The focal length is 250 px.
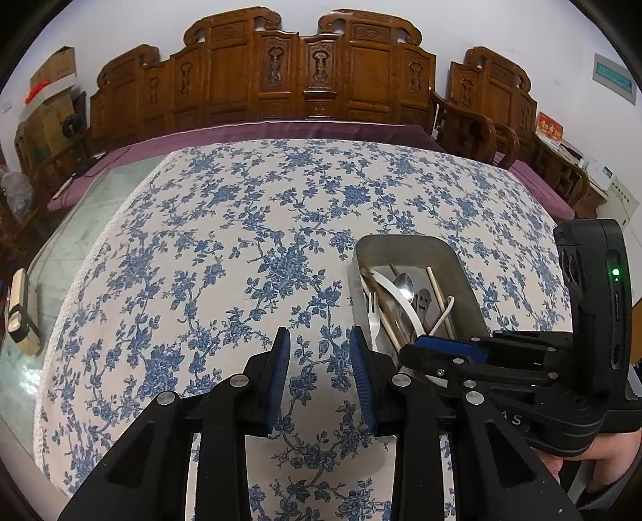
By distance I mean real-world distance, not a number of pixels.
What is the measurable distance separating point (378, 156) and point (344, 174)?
13.7 cm

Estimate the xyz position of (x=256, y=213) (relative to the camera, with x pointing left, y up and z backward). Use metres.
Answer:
(0.100, 0.092, -0.368)

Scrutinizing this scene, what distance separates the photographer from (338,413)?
19.8 cm

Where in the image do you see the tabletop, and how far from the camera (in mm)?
(241, 241), 323 mm

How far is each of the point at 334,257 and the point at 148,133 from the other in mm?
1455

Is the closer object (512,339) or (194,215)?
(512,339)

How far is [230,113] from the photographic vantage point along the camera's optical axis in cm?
100.8

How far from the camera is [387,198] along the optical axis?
40.9cm

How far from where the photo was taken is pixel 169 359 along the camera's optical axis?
21.6 cm

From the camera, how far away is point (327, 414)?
197mm

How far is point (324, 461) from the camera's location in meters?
0.168

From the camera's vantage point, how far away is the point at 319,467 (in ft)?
0.538

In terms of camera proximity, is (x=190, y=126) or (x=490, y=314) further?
(x=190, y=126)

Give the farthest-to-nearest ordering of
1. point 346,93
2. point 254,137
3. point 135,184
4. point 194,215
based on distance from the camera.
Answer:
point 346,93
point 254,137
point 135,184
point 194,215

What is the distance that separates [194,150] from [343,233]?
49.9 cm

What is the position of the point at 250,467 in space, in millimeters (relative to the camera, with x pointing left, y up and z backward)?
(61, -170, -159)

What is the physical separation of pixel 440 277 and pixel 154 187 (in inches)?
22.27

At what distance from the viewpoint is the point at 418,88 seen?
0.938m
